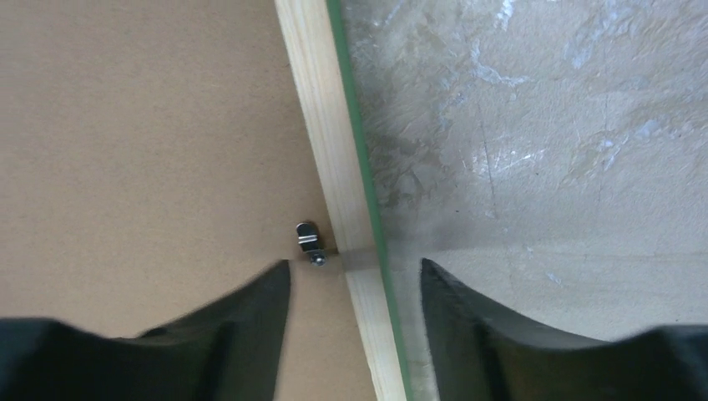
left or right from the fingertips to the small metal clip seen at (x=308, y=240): left
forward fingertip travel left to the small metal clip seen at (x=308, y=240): 2 centimetres
